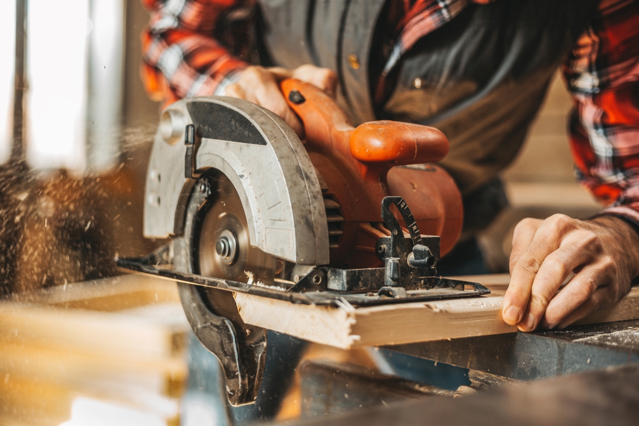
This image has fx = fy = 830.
| the blade guard at pixel 248,170 z distance from camera (cm) | 67.0 |
